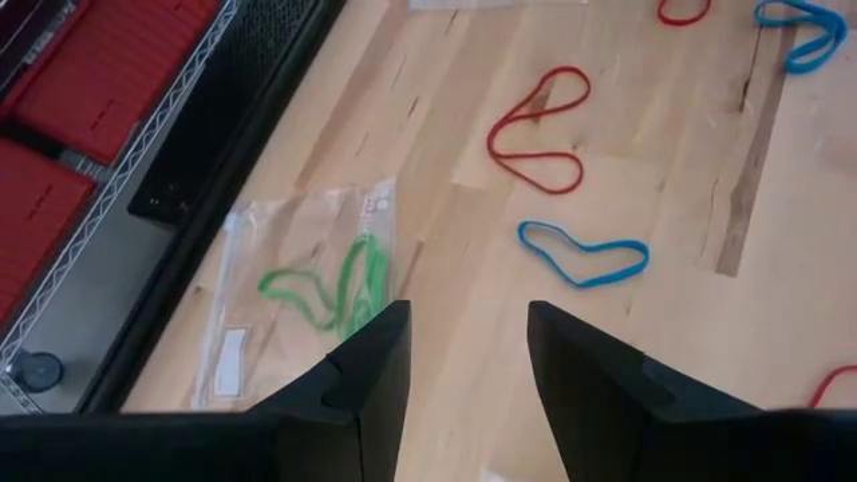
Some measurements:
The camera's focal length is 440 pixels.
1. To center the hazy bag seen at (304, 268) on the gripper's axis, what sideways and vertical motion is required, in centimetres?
Move the gripper 10.4 cm to the left and 6.9 cm down.
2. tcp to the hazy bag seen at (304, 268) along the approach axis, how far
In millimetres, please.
Around 196 mm to go.
